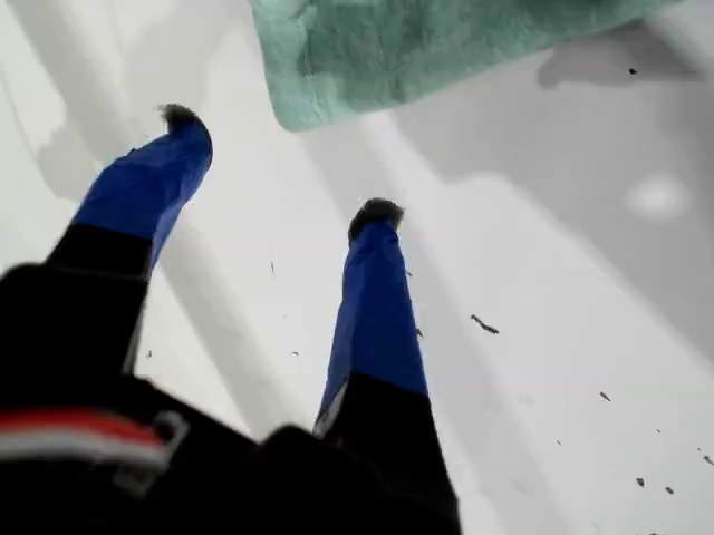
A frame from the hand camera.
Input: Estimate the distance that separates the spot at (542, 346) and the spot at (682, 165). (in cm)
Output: 8 cm
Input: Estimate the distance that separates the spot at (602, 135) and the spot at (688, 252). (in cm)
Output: 5 cm
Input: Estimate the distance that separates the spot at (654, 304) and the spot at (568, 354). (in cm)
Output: 4 cm
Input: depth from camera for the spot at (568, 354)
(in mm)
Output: 210 mm
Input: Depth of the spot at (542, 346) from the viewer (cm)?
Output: 22 cm
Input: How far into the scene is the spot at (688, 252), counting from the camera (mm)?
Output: 172 mm
